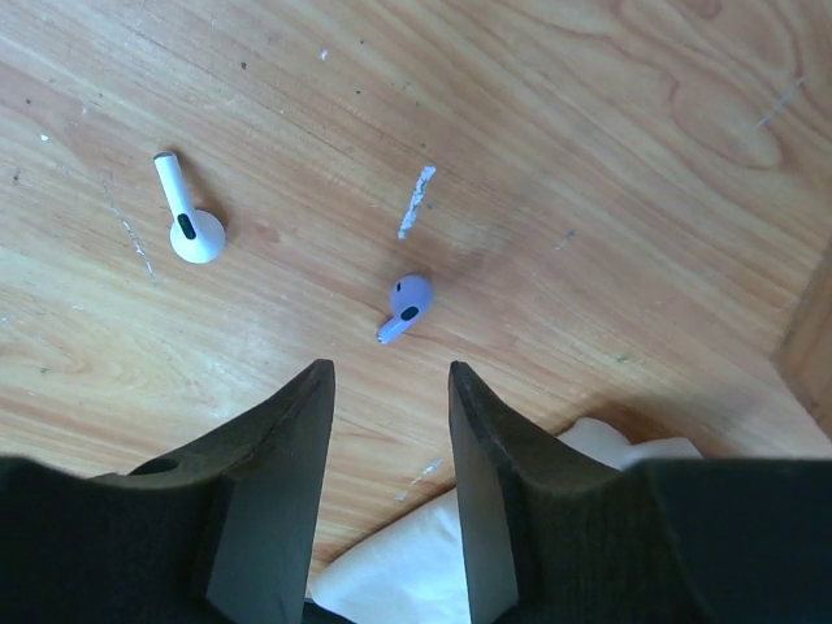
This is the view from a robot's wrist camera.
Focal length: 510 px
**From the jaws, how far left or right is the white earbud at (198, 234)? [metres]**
0.055 m left

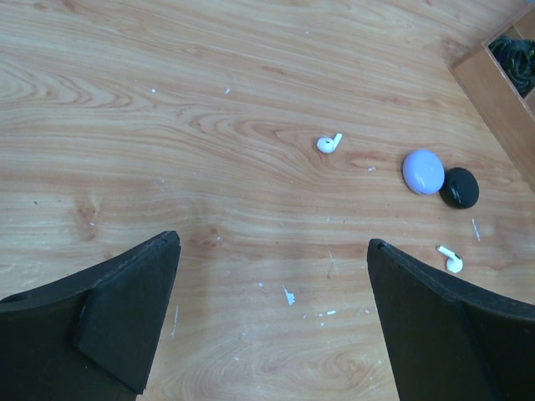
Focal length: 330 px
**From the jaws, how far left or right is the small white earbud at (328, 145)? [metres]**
0.050 m right

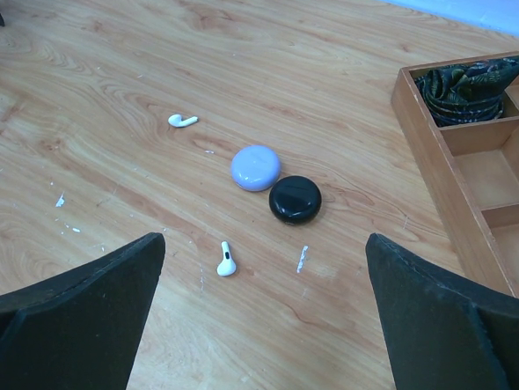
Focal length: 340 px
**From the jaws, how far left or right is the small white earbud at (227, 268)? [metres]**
0.038 m left

